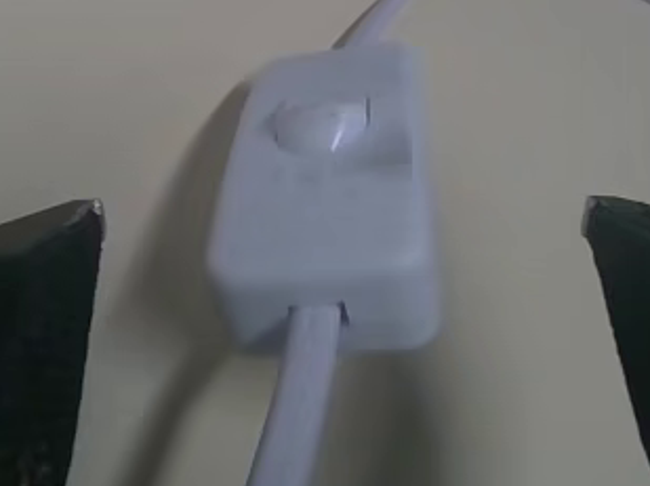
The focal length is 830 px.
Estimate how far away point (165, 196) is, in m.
0.123
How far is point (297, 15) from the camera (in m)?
0.162
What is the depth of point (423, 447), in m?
0.116
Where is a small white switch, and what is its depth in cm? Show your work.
Location: (322, 127)
Edges: (274, 132), (366, 126)
Apparent span = √((366 − 274)² + (132 − 126)²) = 92 px
Physical span ≈ 1.3 cm
Depth = focal length × physical span / apparent span = 830 × 1.3 / 92 = 11.7 cm
